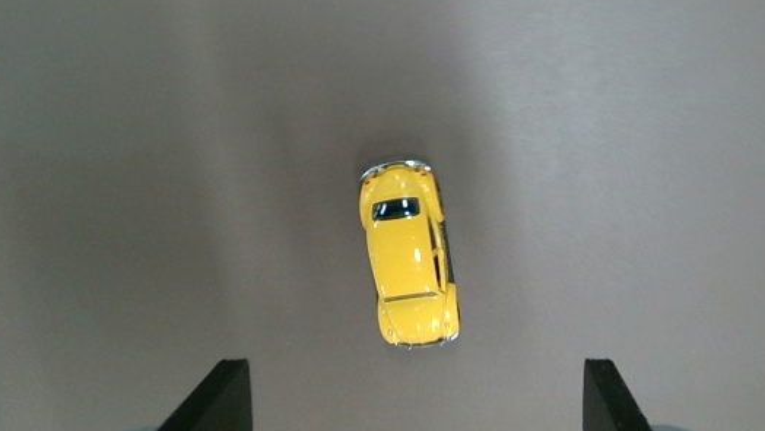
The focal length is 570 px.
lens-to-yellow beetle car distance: 31.2 cm
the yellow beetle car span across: 4.4 cm
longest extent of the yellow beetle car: 10.8 cm
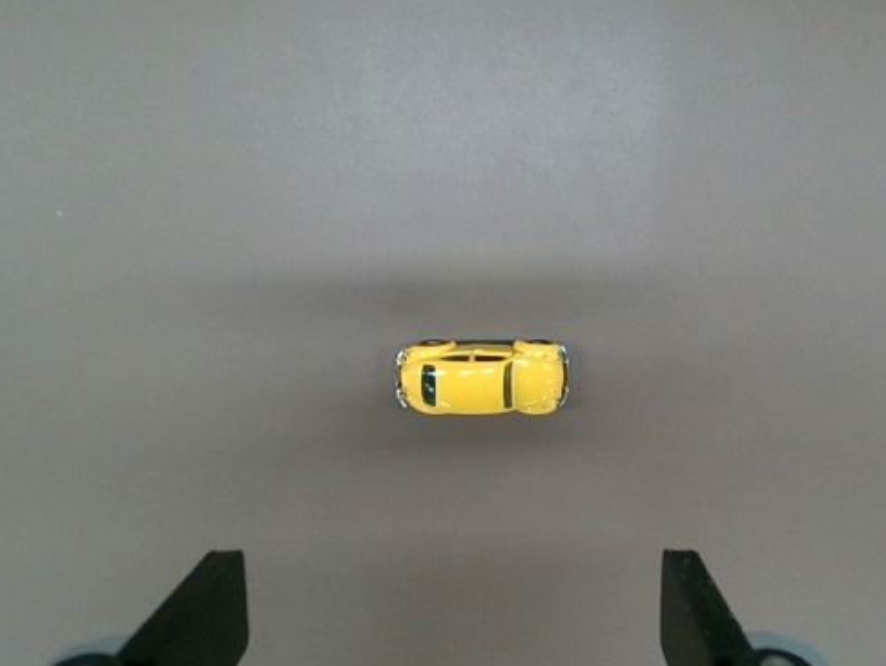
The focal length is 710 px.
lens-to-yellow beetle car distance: 43.5 cm
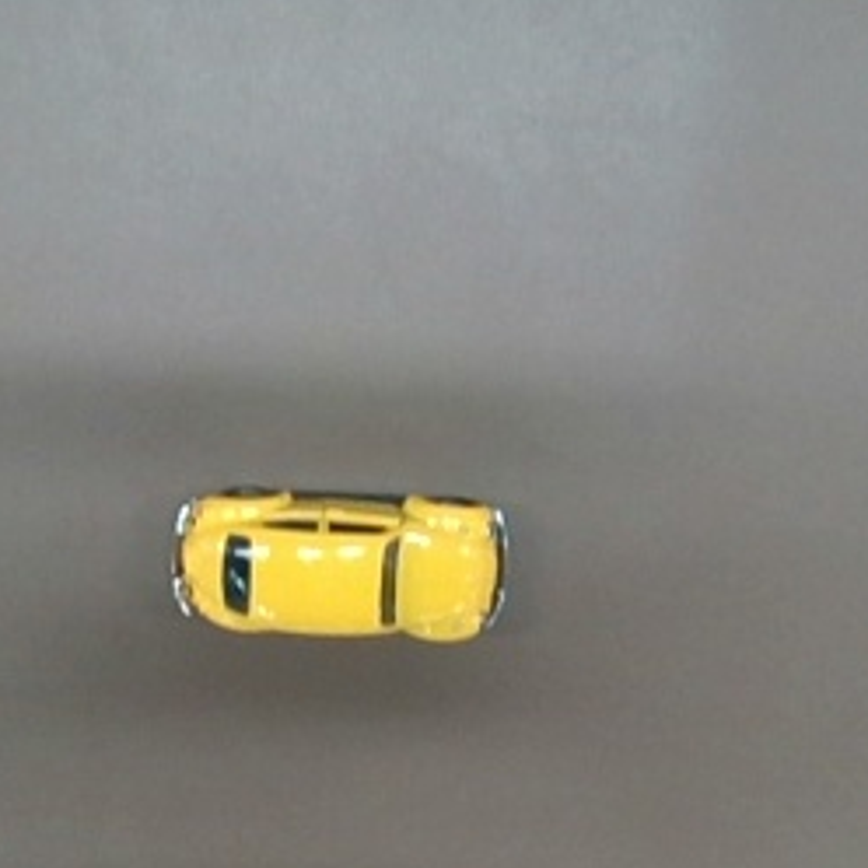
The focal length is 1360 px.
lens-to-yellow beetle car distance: 43.3 cm
